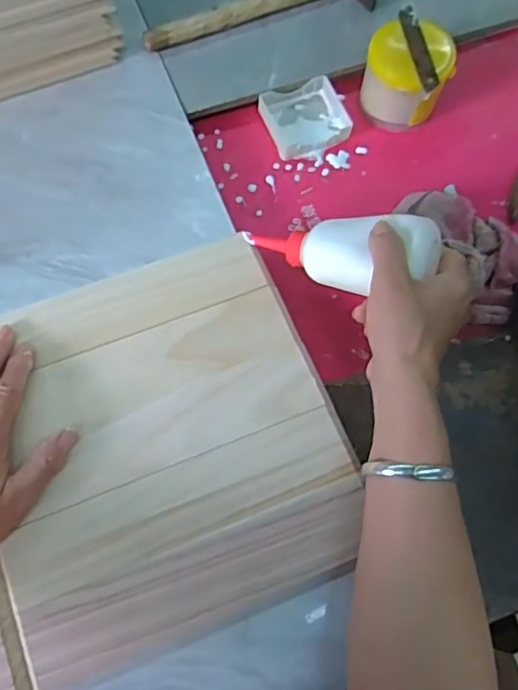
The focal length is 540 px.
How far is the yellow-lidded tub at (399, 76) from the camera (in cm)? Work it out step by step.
Opposite edges: (397, 17), (397, 129)
Physical span ≈ 11.0 cm
Apparent span = 129 - 17 = 112 px
Depth = focal length · physical span / apparent span = 540 · 11.0 / 112 = 53.0 cm
